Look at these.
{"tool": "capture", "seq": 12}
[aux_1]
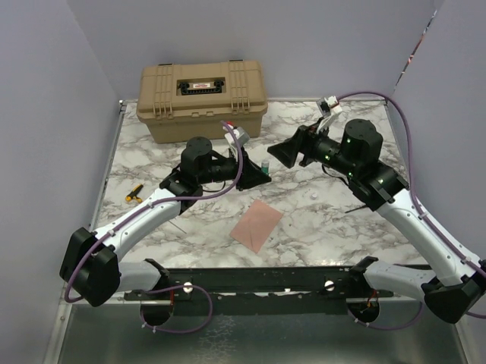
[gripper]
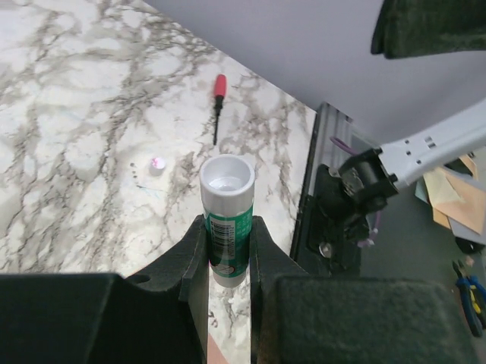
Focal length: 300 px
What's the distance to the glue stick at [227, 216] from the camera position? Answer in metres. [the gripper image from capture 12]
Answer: About 0.106 metres.
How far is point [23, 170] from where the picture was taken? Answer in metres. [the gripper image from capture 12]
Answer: Its depth is about 0.354 metres.
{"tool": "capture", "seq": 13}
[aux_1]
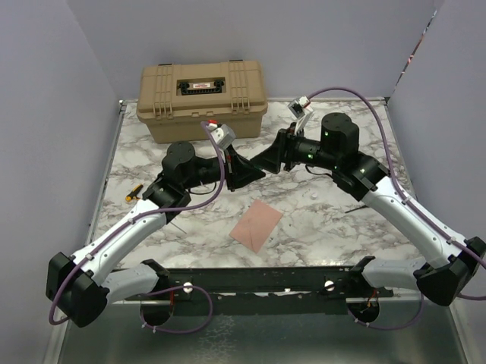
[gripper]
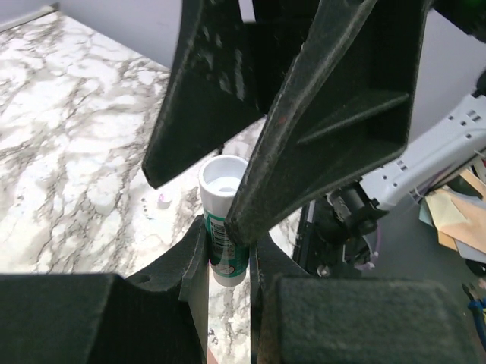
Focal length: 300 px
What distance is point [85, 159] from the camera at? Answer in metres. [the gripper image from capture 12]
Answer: 0.396 metres, roughly.
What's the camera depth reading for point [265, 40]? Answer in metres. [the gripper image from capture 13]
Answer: 0.144 metres or so.
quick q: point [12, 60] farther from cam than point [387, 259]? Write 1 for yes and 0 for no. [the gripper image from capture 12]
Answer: 0
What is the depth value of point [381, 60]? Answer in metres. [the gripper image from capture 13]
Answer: Around 0.106 metres.
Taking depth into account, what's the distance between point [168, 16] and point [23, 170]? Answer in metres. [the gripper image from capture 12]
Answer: They're about 0.457 metres apart.
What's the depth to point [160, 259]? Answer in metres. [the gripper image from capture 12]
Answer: 0.088 metres.
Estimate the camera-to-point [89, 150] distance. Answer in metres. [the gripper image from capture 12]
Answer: I'd estimate 0.405 metres.
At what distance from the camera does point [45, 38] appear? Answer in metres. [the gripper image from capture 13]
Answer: Roughly 0.633 metres from the viewpoint.
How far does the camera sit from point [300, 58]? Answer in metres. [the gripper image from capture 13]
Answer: Point [300, 58] sits about 0.090 metres away.
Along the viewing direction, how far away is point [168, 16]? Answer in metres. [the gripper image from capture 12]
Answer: Estimated at 0.635 metres.
